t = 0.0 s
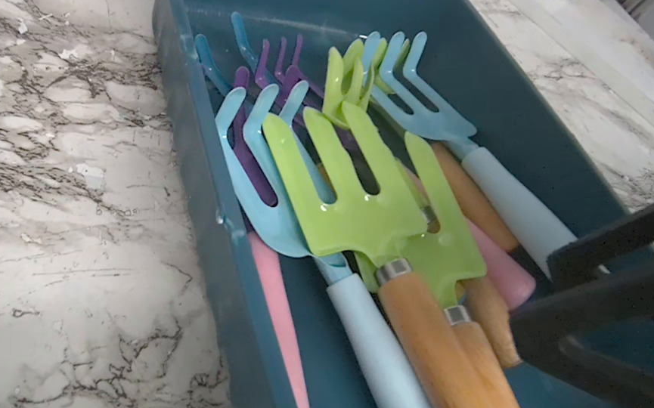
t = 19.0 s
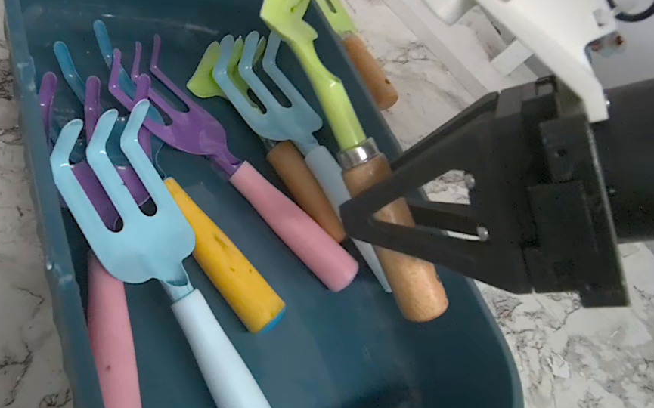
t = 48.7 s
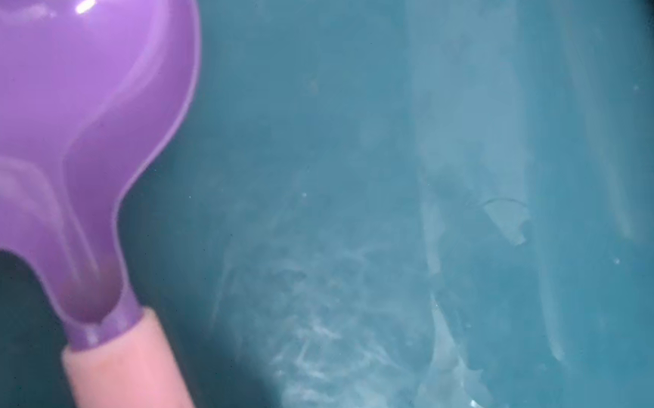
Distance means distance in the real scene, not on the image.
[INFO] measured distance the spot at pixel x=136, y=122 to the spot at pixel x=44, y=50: 1.9 cm
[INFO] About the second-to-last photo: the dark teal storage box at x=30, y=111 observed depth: 20.2 cm
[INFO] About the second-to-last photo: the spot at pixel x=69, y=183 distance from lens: 23.9 cm
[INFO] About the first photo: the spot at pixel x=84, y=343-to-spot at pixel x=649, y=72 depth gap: 46.7 cm
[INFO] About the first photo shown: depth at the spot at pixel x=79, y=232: 22.9 cm
